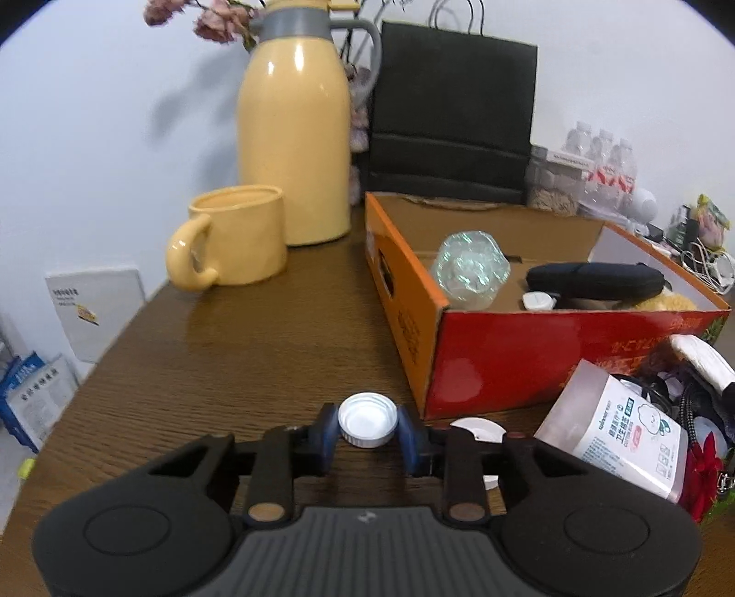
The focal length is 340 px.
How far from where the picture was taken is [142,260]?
675 millimetres

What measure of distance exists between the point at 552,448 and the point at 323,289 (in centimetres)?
24.3

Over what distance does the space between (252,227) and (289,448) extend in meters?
0.24

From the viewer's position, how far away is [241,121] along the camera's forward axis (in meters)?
0.31

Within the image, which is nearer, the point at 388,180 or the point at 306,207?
the point at 306,207

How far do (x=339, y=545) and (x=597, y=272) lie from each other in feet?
0.91

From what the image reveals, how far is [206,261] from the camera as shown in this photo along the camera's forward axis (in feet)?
0.94

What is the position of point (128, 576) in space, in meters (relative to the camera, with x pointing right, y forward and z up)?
(-0.039, 0.034, -0.040)

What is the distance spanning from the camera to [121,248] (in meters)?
0.66

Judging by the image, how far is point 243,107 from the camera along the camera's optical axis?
296 mm

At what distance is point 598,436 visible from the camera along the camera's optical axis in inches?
4.64

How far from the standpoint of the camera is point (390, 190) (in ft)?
1.65

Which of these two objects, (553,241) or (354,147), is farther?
(354,147)

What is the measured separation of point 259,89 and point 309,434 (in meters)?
0.35

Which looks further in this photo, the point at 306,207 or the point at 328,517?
the point at 306,207

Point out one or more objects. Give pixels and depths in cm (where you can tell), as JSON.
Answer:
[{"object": "black case", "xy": [592, 280], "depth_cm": 23.5}, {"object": "yellow flask", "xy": [294, 137], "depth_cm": 31.2}, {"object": "small white bottle cap", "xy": [367, 420], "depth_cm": 13.9}, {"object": "cotton swab pack", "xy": [616, 427], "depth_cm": 12.1}, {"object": "crumpled clear wrap", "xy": [473, 271]}]

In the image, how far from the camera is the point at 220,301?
0.909ft

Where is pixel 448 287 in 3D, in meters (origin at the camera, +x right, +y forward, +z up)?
(0.058, 0.243, 0.033)
